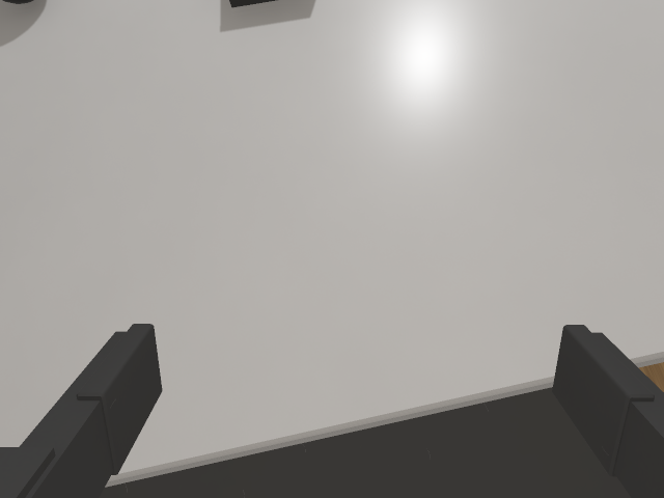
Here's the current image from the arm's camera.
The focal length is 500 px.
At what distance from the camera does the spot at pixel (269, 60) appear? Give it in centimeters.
Approximately 28.8 cm.
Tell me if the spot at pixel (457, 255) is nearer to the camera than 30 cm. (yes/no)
yes
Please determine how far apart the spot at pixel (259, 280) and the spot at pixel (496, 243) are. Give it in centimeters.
Close to 11.0 cm.
